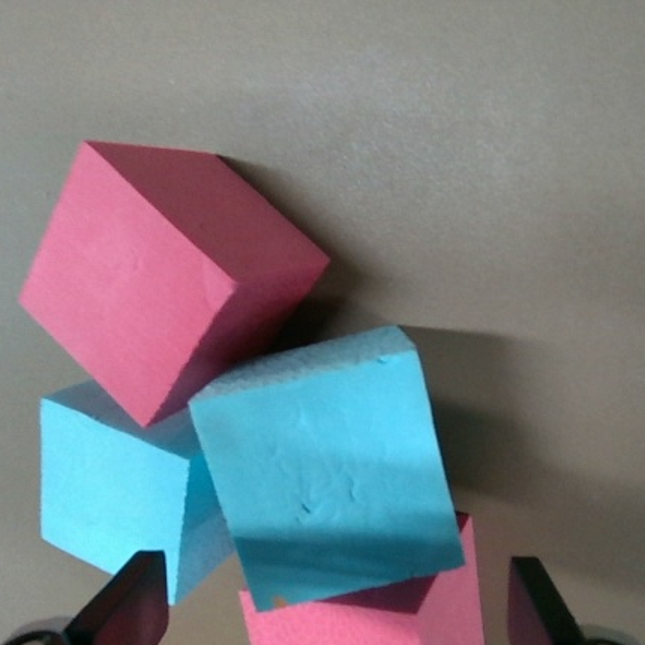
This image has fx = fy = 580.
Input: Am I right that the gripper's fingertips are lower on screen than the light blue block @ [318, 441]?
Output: Yes.
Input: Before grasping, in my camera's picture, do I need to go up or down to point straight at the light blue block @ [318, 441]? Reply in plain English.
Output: Head up to aim at the light blue block @ [318, 441].
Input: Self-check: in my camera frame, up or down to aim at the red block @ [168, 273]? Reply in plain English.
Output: Move up in the image.
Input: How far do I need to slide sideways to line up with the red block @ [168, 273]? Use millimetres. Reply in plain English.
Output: Something like 46 mm to the left.
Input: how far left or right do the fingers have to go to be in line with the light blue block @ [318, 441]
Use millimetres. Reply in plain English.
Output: Roughly 4 mm to the left.
